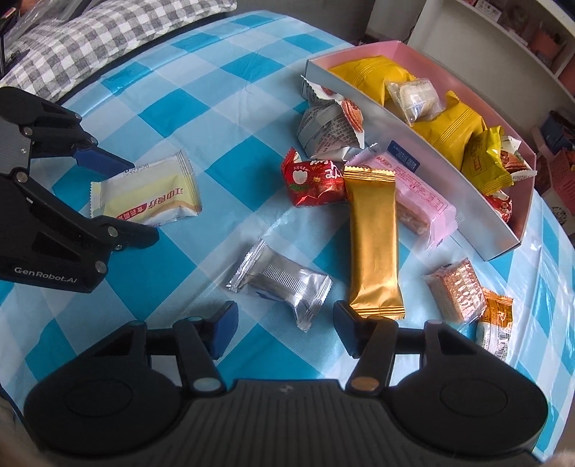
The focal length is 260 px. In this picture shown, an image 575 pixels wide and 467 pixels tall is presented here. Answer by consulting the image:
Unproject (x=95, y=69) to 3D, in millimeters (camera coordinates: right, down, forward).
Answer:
(-245, -225, 221)

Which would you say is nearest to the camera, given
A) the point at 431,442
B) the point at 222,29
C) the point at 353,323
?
the point at 431,442

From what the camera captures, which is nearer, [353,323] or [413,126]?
[353,323]

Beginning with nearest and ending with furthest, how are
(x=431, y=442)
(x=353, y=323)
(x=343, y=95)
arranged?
1. (x=431, y=442)
2. (x=353, y=323)
3. (x=343, y=95)

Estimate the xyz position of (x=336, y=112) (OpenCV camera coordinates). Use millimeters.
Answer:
(37, -95, 173)

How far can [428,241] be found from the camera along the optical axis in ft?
0.578

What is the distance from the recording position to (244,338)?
0.159 m

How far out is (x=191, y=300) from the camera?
165mm

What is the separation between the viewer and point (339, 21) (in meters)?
0.652

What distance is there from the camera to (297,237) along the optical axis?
7.49 inches

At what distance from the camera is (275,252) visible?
176 millimetres

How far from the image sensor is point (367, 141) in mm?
226

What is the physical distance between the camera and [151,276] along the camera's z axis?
0.546ft

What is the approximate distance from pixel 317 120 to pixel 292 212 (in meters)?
0.073

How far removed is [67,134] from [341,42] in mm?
382

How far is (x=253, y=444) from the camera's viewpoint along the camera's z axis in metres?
0.038

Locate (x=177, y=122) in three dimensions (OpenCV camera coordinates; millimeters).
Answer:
(-101, -115, 219)

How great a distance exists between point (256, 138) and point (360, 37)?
3.534 feet

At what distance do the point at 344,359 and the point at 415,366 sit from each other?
56 mm

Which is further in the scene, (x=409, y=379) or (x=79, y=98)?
(x=79, y=98)

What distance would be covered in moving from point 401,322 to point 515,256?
0.174 metres

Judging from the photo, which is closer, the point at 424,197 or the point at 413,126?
the point at 424,197

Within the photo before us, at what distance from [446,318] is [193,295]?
0.597 feet
